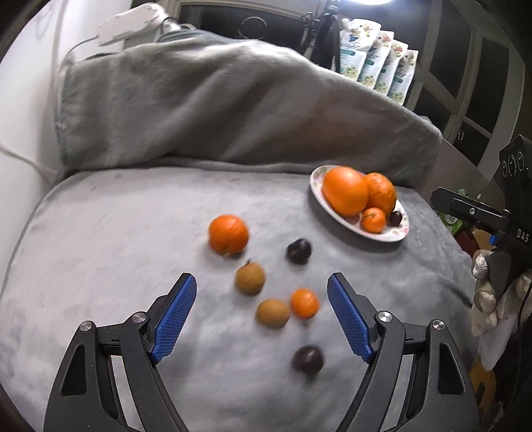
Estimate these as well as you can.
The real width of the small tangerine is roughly 2.6 cm.
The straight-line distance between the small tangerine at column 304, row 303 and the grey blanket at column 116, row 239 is 20.4 cm.
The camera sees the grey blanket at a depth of 18.3 cm.
